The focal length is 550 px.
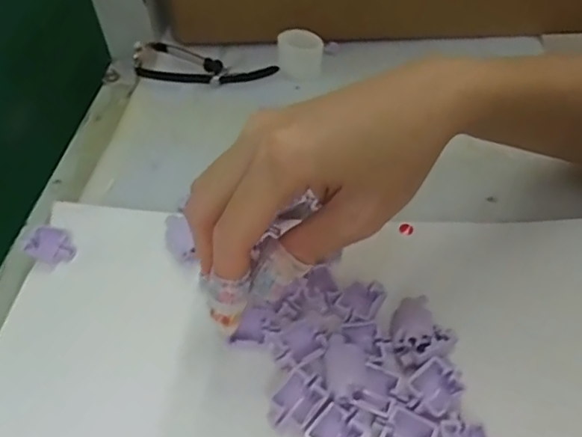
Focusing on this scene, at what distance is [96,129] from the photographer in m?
0.396

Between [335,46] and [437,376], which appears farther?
[335,46]

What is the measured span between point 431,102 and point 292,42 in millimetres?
208

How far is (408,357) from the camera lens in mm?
253

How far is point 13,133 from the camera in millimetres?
419

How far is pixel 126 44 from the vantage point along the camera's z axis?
42.9cm

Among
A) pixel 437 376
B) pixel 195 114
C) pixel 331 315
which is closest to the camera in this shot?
pixel 437 376

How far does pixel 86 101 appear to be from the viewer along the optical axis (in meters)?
0.432

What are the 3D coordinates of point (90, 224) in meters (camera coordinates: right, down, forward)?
(-0.113, 0.004, 0.311)

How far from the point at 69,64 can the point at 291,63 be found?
6.66 inches

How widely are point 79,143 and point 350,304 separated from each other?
0.753ft

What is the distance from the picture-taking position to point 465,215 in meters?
0.329

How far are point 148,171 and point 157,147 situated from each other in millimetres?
19

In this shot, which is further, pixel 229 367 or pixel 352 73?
pixel 352 73

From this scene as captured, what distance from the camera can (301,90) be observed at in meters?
0.407

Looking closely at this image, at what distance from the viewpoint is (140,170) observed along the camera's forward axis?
35.1 cm

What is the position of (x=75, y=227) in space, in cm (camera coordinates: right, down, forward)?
(-12.1, 0.5, 31.0)

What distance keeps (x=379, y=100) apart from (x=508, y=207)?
15.3cm

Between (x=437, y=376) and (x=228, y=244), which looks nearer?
(x=228, y=244)

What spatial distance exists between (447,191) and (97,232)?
20.6 cm

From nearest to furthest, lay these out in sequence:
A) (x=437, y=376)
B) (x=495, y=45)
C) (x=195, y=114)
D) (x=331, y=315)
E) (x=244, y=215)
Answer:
(x=244, y=215) < (x=437, y=376) < (x=331, y=315) < (x=195, y=114) < (x=495, y=45)

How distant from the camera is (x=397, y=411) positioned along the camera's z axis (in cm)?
23.7

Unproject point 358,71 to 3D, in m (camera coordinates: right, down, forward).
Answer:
(0.051, -0.110, 0.412)
